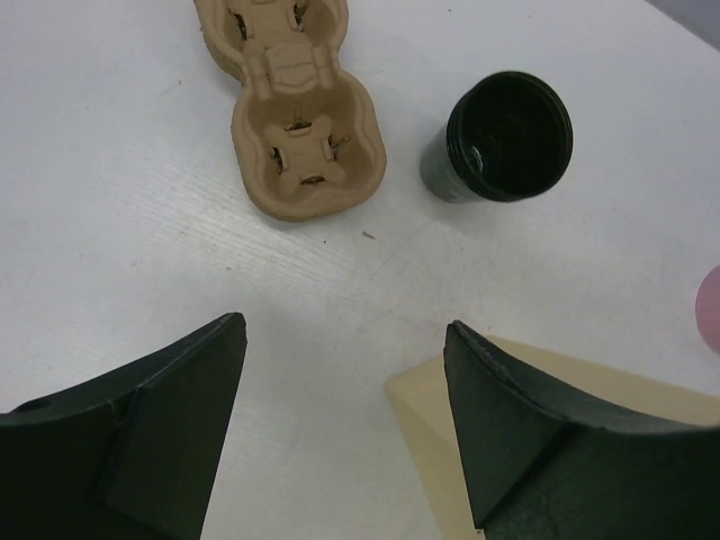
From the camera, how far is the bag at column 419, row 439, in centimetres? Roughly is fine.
~41 centimetres.
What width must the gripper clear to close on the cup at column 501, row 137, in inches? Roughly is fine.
~4 inches.
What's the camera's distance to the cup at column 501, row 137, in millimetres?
~361 millimetres.
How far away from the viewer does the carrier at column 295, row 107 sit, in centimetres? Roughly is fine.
~34 centimetres.
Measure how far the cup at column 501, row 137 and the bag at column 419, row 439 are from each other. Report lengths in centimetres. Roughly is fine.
~27 centimetres.
